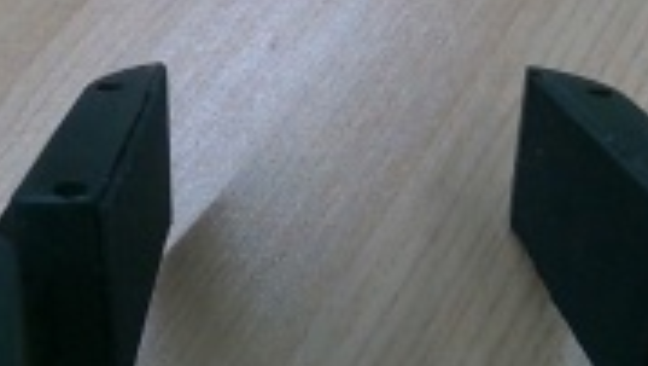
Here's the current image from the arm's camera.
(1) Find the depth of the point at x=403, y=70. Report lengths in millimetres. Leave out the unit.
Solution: 123
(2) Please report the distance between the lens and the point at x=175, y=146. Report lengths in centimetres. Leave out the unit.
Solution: 11.9
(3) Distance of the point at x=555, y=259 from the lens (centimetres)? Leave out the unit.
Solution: 8.9
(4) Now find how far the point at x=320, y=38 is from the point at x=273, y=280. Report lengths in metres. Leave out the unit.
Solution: 0.040
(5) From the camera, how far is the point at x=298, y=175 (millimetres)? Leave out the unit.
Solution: 117
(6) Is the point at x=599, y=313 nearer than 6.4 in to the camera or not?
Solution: yes
